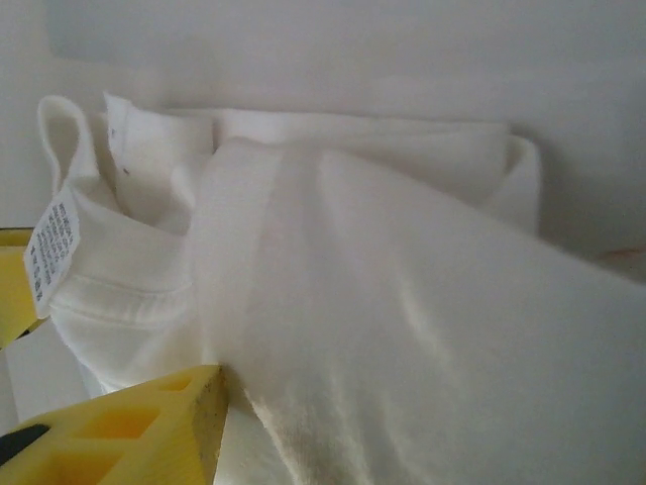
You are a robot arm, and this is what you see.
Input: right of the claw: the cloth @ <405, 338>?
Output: yep
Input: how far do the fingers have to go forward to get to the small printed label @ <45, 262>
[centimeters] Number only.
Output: 4.3
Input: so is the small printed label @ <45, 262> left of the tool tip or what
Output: yep
